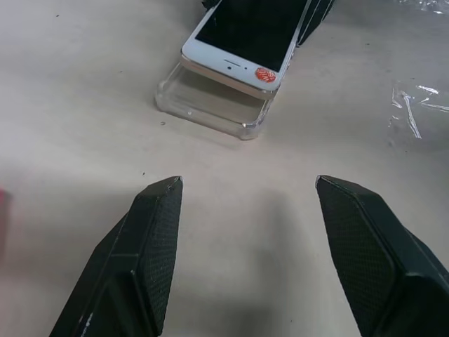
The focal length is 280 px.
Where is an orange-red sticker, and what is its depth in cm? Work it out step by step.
Location: (264, 74)
Edge pixels: (256, 71), (275, 79)
Size in pixels = √((275 − 256)² + (79 − 71)²) = 21 px
Actual size ≈ 1.1 cm
Depth = focal length × actual size / size in pixels = 280 × 1.1 / 21 = 14.7 cm
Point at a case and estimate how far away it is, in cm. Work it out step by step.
Location: (189, 96)
Edge pixels: (160, 83), (263, 121)
Size in pixels = √((263 − 160)² + (121 − 83)²) = 110 px
Actual size ≈ 6.2 cm
Depth = focal length × actual size / size in pixels = 280 × 6.2 / 110 = 15.8 cm
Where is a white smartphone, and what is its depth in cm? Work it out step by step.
Location: (243, 40)
Edge pixels: (207, 13), (294, 48)
Size in pixels = √((294 − 207)² + (48 − 13)²) = 94 px
Actual size ≈ 5.5 cm
Depth = focal length × actual size / size in pixels = 280 × 5.5 / 94 = 16.4 cm
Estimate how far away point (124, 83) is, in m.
0.156
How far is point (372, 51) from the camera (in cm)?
19.0
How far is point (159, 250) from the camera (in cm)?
7.1
